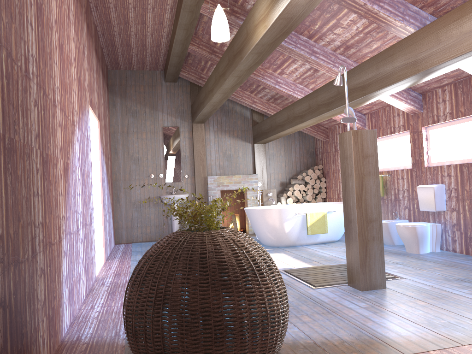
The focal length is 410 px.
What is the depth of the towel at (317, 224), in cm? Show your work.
Edge pixels: (317, 212), (317, 234)
Actual size ≈ 35.2 cm
Size in pixels = 234 - 212 = 22 px
Depth = focal length × actual size / size in pixels = 410 × 35.2 / 22 = 656.0 cm
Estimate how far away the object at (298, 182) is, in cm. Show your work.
Edge pixels: (290, 181), (305, 182)
Actual size ≈ 32.7 cm
Size in pixels = √((305 - 290)² + (182 - 181)²) = 15 px
Depth = focal length × actual size / size in pixels = 410 × 32.7 / 15 = 893.8 cm
